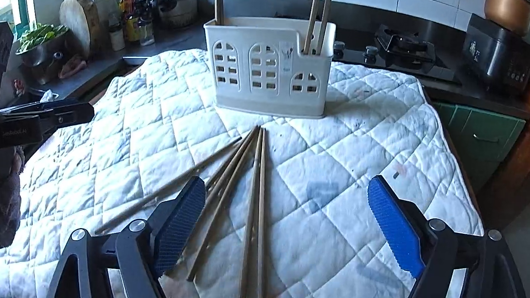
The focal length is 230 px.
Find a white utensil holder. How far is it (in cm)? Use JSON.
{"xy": [259, 65], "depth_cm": 33.4}
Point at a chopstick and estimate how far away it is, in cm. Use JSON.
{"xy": [326, 14], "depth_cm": 25.3}
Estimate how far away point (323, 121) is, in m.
0.372
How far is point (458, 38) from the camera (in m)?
0.871
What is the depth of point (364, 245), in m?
0.202
